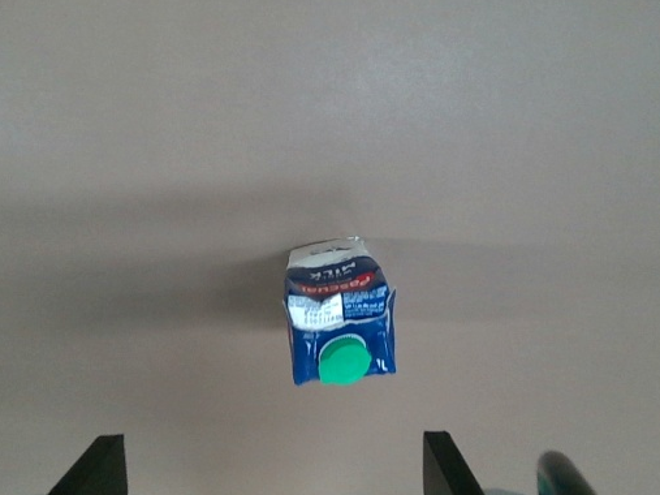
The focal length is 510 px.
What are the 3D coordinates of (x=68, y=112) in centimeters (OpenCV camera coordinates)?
(-25.5, -13.1, 47.9)

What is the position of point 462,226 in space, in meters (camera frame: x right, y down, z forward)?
(0.133, -0.021, 0.515)

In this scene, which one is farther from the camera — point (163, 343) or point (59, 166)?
point (163, 343)

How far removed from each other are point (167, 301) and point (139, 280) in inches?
1.41

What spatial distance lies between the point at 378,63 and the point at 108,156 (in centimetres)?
27.7

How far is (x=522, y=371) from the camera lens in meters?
0.554

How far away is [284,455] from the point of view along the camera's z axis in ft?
1.874

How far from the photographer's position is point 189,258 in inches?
20.30

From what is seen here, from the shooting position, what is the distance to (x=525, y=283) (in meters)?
0.531

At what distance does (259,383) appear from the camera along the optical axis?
0.550 meters

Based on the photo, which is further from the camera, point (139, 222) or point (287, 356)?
point (287, 356)

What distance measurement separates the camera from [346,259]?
40.6 cm

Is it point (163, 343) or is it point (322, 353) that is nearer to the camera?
point (322, 353)

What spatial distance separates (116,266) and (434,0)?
40.4 cm

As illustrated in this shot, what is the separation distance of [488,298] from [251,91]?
1.047ft

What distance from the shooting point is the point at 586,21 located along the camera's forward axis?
18.66 inches

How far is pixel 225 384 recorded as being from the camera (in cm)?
54.9

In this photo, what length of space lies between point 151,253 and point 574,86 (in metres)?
0.446

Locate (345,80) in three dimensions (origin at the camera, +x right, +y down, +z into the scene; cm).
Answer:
(1.4, -15.8, 48.0)

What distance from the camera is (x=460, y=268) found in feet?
1.724

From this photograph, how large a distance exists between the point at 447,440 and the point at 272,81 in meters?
0.408
